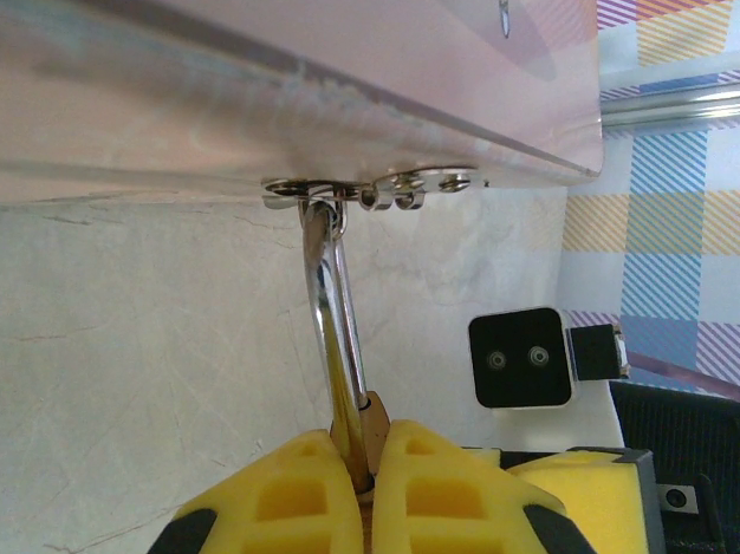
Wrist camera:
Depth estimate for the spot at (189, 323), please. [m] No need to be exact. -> 0.14 m
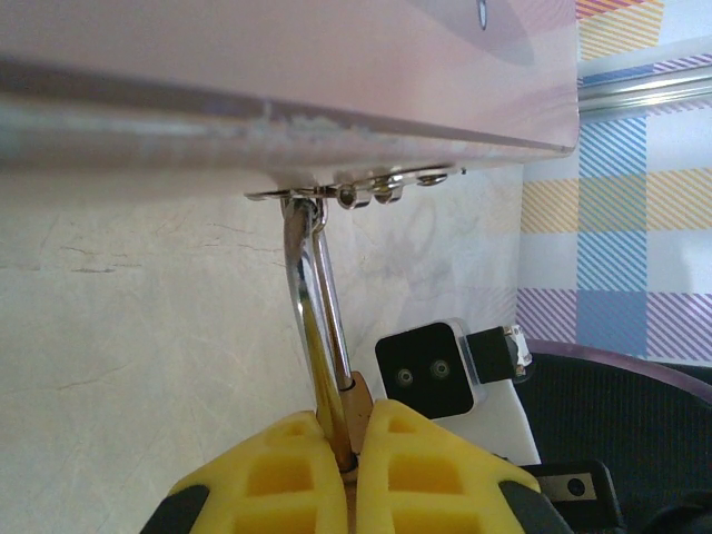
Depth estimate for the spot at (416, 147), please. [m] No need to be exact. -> 0.07 m
